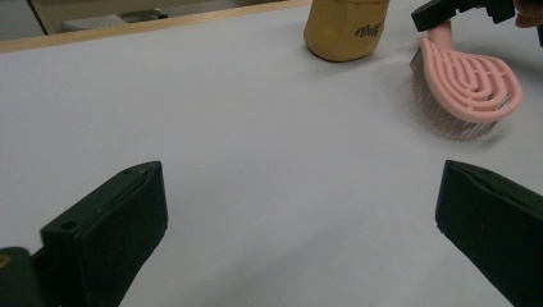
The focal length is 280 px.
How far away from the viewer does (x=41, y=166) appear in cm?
17.4

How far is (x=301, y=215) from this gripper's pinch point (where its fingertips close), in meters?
0.053

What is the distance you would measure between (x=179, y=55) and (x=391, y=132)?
22.3 cm

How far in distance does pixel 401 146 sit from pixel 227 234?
0.142 meters

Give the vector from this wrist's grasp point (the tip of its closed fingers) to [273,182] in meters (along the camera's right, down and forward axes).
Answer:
(-0.009, 0.010, 0.061)

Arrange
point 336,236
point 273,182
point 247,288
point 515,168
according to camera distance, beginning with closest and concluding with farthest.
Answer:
point 247,288 → point 336,236 → point 273,182 → point 515,168

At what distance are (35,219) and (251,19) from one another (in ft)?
1.100

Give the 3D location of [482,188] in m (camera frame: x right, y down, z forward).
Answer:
(0.057, 0.009, 0.074)

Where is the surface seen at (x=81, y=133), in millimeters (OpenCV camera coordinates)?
(-136, -14, 197)

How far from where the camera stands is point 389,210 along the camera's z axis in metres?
0.164

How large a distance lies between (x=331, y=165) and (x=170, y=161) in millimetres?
106

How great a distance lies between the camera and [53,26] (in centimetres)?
108.4

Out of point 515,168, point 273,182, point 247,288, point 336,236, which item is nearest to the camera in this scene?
point 247,288

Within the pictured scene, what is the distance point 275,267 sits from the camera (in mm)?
136

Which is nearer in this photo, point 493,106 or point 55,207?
point 55,207

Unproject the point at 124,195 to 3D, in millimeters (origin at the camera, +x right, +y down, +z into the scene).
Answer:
(-37, 10, 69)

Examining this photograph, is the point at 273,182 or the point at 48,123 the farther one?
the point at 48,123

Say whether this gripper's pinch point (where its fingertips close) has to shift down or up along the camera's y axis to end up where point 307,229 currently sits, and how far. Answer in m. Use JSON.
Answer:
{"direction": "down", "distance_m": 0.034}

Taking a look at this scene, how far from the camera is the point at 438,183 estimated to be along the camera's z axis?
0.182 metres

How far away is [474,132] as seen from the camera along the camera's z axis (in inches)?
8.78

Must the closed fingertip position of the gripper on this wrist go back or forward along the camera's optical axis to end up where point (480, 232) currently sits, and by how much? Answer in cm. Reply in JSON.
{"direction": "back", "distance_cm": 3.8}

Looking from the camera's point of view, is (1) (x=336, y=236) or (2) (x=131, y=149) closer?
(1) (x=336, y=236)

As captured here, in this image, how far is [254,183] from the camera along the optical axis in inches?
6.82

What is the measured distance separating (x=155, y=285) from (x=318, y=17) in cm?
27.3

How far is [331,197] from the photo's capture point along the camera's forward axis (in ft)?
0.552

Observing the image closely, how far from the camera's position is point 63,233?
54 mm

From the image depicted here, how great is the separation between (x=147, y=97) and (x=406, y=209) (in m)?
0.213
